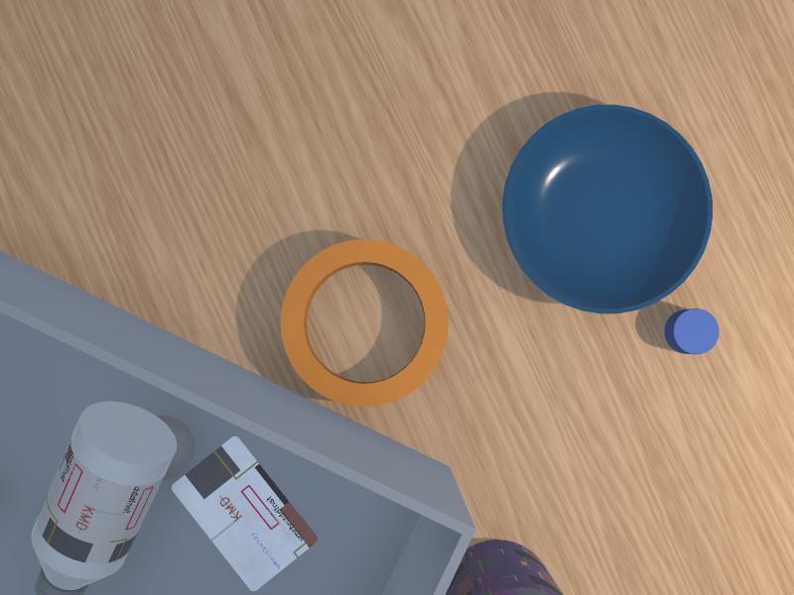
Find the distance between the bowl @ column 607, row 208 and point column 220, row 585. Answer: 34.6 cm
Find the distance between the cylinder @ column 692, row 331 and the card @ column 244, row 513. Answer: 30.5 cm
Find the distance between point column 29, row 547 and point column 392, row 440. Answer: 24.2 cm
Find the distance between point column 237, row 489 and point column 69, row 534. Answer: 11.4 cm
Find the distance between point column 228, row 541 and point column 361, row 400. Answer: 12.7 cm
Depth estimate for the bowl @ column 607, row 208, please. Answer: 66.8 cm
